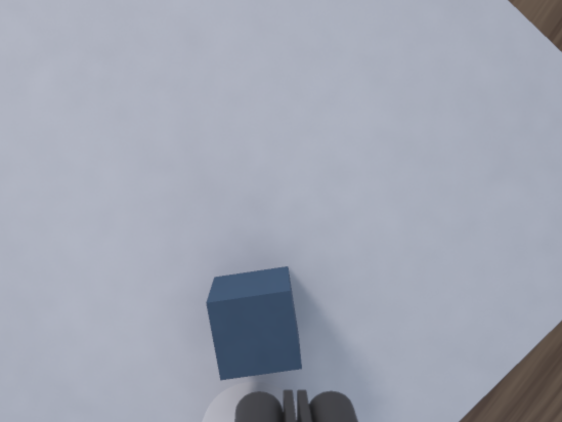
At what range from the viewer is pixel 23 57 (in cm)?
23.6

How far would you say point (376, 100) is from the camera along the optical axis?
240 mm

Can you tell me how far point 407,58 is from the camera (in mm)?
237

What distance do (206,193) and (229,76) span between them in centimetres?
4.7

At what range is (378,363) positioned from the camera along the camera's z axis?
26.3 centimetres

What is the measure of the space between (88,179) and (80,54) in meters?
0.049

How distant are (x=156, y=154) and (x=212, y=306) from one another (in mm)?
66

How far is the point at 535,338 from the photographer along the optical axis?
0.261 metres

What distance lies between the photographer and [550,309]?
25.9 cm

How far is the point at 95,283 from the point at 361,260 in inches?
4.40

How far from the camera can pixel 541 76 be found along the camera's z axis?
239 mm

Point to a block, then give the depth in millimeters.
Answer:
(254, 324), 225 millimeters

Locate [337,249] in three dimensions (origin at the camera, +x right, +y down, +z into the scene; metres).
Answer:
(0.023, 0.016, 0.252)

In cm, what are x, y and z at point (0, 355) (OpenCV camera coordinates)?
(-12.1, 6.2, 26.0)

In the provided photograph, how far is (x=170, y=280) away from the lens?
254 mm
